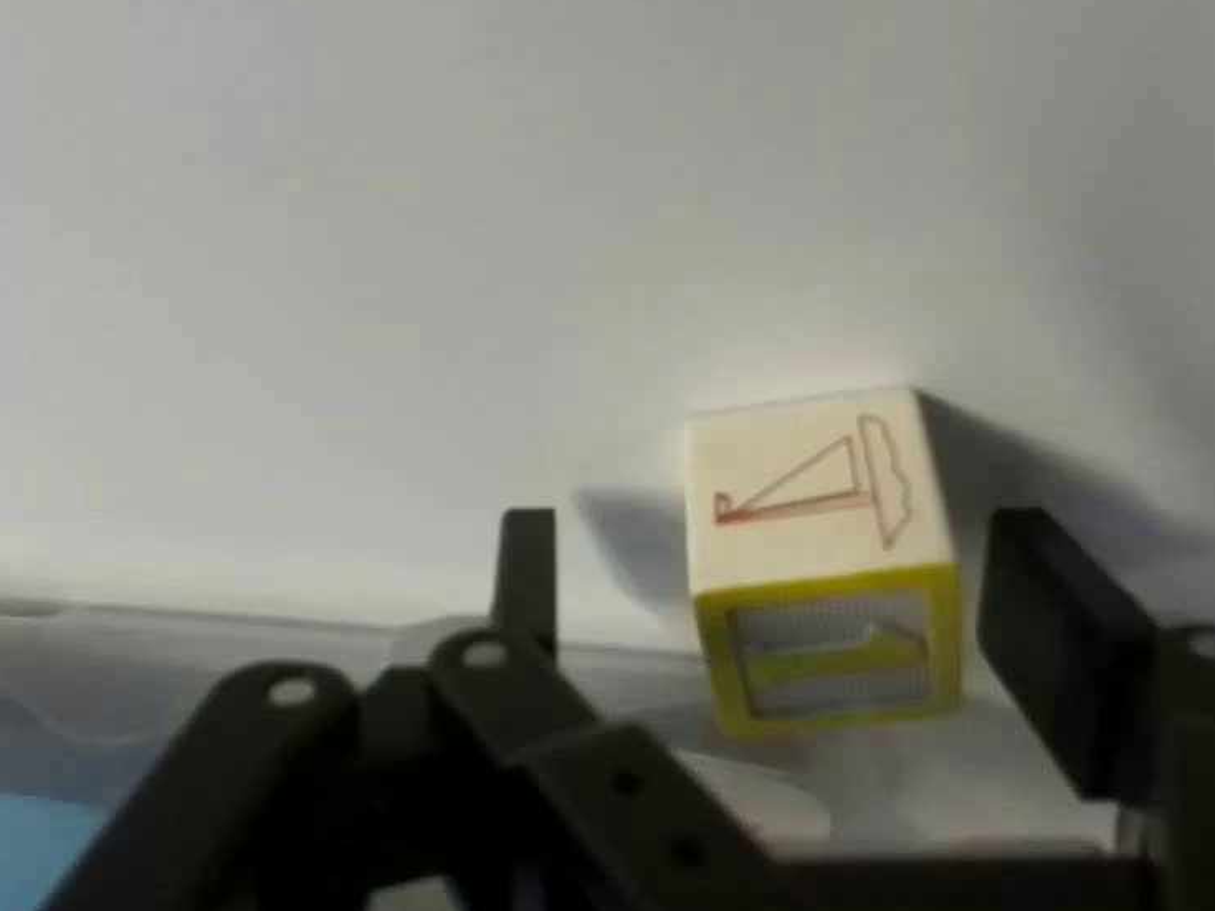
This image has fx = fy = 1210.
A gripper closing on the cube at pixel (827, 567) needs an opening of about 3 cm.
